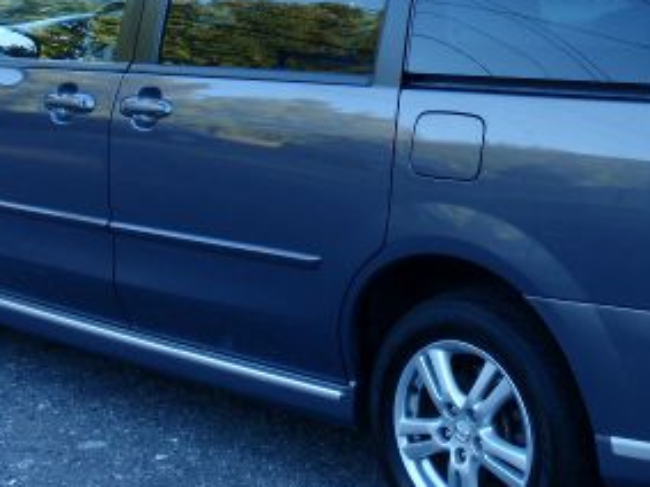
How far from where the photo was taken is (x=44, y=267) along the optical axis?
16.1ft

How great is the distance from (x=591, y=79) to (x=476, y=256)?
0.52 m

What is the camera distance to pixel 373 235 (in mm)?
3756

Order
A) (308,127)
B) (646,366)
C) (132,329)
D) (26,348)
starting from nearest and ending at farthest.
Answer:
(646,366) → (308,127) → (132,329) → (26,348)

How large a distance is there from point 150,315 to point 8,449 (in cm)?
62

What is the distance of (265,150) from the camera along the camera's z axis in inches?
158

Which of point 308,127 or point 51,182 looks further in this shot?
point 51,182

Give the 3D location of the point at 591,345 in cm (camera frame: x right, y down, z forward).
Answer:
(62, 24, 332)

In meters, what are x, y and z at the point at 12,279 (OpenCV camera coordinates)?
(-1.08, 0.12, 5.09)

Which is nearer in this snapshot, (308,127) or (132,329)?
(308,127)

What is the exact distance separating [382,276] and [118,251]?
1.10 meters

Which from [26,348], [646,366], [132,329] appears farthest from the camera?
[26,348]

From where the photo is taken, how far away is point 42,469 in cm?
447

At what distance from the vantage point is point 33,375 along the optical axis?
17.7 feet

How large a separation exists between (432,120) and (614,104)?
1.75 ft

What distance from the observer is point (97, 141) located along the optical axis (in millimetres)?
4571

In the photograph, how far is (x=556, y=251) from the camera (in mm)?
3340

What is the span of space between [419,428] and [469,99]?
912 millimetres

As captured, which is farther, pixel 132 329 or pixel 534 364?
pixel 132 329

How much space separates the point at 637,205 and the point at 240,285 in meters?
1.41

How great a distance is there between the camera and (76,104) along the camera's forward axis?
15.2 feet

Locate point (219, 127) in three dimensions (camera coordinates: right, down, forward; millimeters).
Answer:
(-304, -336, 4153)

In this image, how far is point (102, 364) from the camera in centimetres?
551
